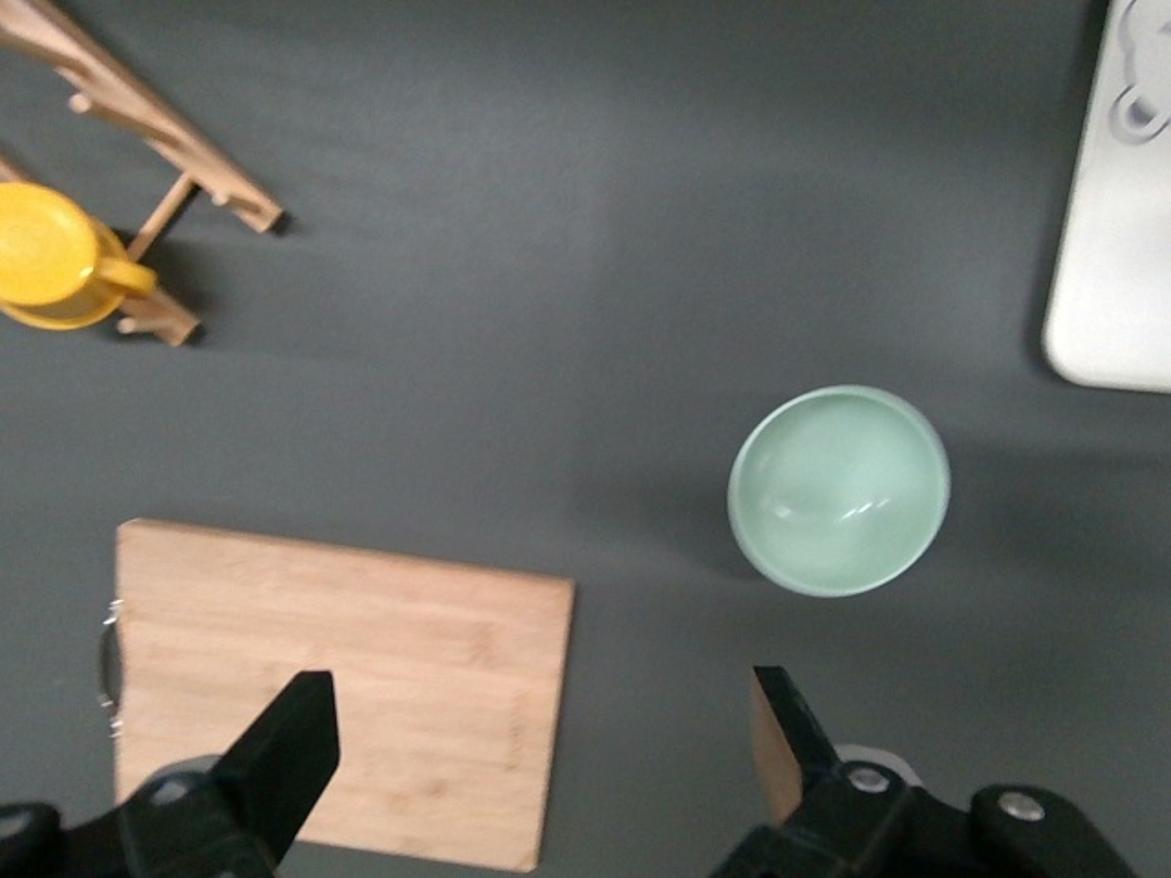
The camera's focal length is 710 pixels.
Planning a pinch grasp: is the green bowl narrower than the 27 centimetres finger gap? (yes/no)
Yes.

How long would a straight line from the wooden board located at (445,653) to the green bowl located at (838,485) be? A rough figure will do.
30 centimetres.

